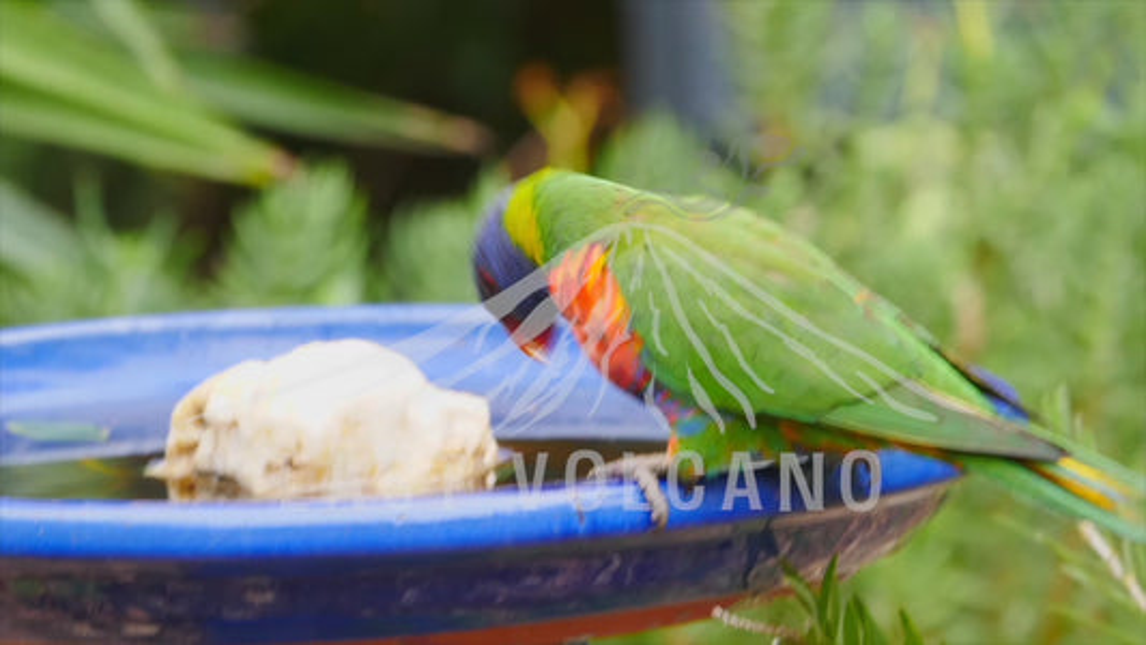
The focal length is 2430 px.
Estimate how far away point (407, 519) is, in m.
0.701
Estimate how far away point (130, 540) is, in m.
0.698
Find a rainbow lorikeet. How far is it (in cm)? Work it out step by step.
Position in the image: (757, 338)
Opposite edges: (486, 222), (1138, 499)
Size in pixels = √((1138 - 486)² + (499 - 222)²) = 708 px
Physical size ≈ 23.0 cm
Distance from the camera = focal length × physical size / size in pixels = 2430 × 23.0 / 708 = 78.9 cm
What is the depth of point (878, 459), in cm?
80.9
